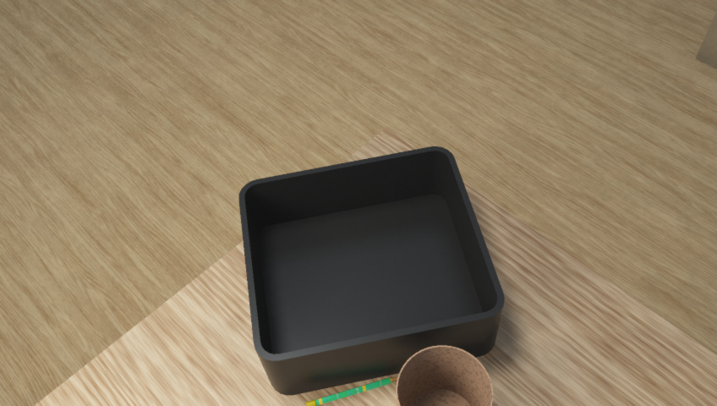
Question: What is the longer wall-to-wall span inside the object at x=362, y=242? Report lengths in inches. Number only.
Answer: 10.6

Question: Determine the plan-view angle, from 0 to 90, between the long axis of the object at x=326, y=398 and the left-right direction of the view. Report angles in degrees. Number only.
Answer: 16

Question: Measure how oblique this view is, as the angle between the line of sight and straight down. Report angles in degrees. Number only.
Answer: 37

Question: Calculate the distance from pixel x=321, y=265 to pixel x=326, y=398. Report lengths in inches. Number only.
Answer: 7.3

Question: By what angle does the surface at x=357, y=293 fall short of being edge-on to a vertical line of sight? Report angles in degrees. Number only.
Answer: 90

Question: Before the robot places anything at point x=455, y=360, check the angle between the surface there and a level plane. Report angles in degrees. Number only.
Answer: 86

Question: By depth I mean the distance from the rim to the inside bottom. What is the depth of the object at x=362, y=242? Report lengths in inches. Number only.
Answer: 3.7

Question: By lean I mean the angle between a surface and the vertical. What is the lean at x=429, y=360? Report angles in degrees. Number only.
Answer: 4

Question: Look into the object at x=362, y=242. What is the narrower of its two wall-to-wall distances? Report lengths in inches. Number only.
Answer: 9.5

